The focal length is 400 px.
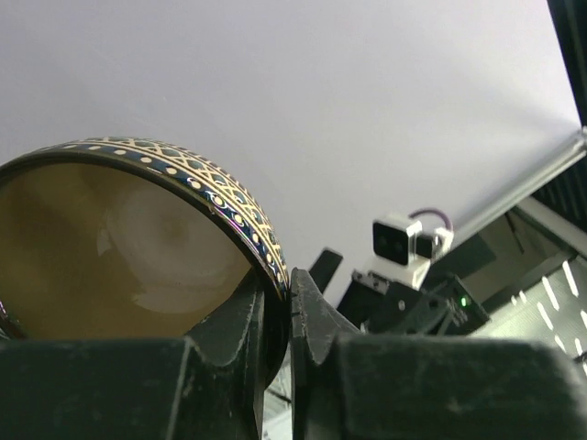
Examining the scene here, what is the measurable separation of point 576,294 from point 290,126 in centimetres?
411.5

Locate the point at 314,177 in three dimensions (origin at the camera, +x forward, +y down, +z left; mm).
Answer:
(676, -72, -34)

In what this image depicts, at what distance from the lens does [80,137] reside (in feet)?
1.77

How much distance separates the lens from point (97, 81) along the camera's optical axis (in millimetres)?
509

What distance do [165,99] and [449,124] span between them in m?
0.47

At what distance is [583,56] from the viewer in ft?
7.55

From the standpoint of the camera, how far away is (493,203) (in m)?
0.81

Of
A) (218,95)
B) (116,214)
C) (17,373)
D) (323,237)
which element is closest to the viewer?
(17,373)

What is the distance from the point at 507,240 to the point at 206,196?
455.6 cm

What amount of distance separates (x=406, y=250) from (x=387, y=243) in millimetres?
20

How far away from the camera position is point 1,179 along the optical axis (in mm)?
114

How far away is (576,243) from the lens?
3.81m

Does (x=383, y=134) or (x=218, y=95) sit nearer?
(x=218, y=95)

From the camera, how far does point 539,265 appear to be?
3.88 metres

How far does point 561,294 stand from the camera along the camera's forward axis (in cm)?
373.3

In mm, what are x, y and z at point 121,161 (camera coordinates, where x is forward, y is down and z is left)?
(104, -16, 46)

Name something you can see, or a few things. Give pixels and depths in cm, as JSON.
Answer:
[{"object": "patterned bowl", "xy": [123, 248], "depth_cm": 16.9}]

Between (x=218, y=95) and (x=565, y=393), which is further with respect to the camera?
(x=218, y=95)
